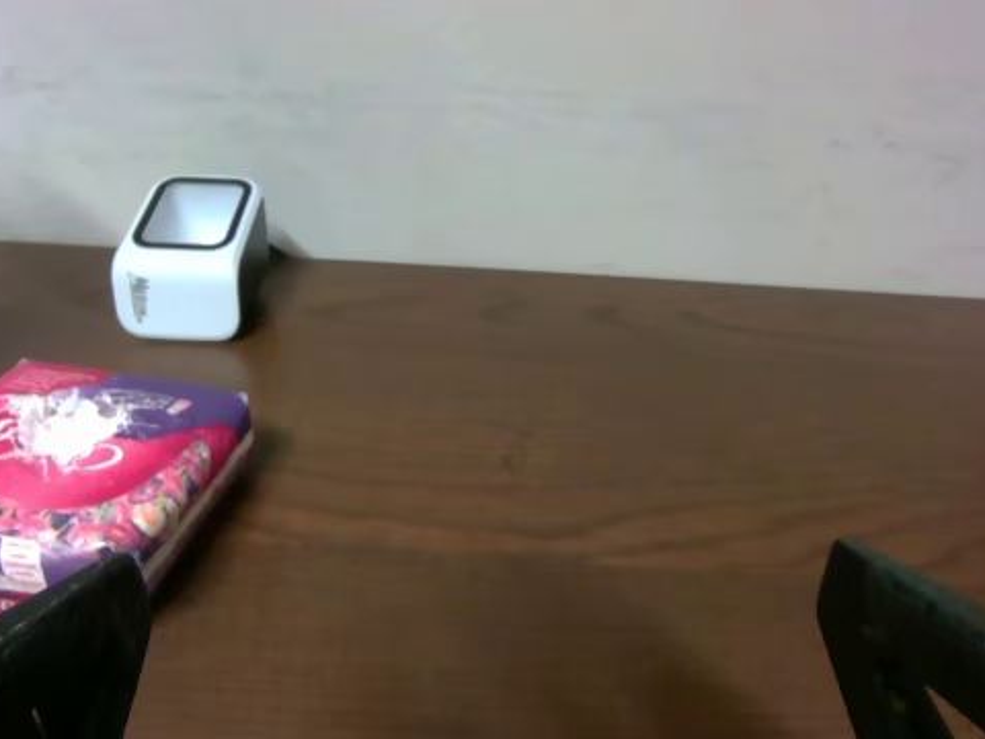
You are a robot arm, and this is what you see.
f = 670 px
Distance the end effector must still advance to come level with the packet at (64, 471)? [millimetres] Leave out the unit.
159
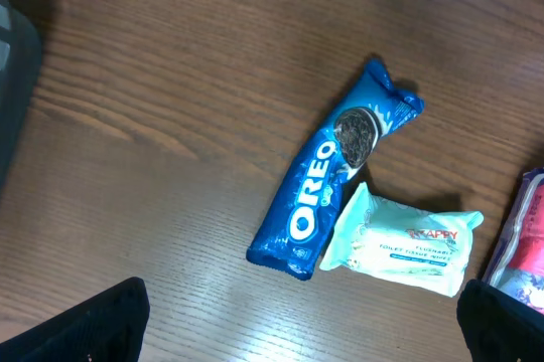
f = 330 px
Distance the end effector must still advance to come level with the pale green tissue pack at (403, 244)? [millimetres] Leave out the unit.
142
